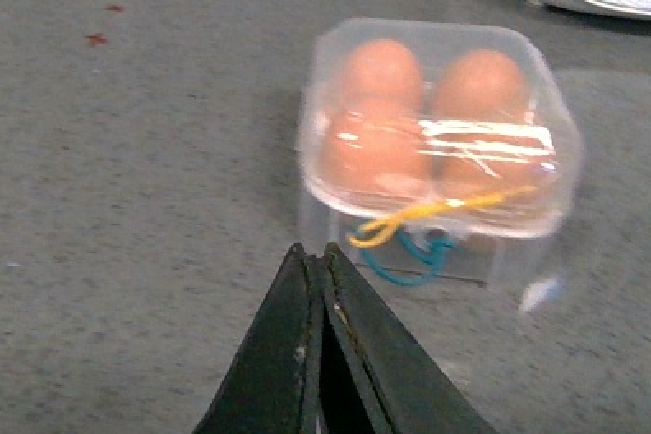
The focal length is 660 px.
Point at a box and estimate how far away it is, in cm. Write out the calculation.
Pixel: (438, 129)
Edges: (299, 145), (581, 162)
Size in pixels = √((581 − 299)² + (162 − 145)²) = 283 px
Real size ≈ 10.1 cm
Depth = focal length × real size / size in pixels = 660 × 10.1 / 283 = 23.6 cm
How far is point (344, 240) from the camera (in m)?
0.249
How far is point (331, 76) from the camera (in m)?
0.274
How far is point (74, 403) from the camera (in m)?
0.204
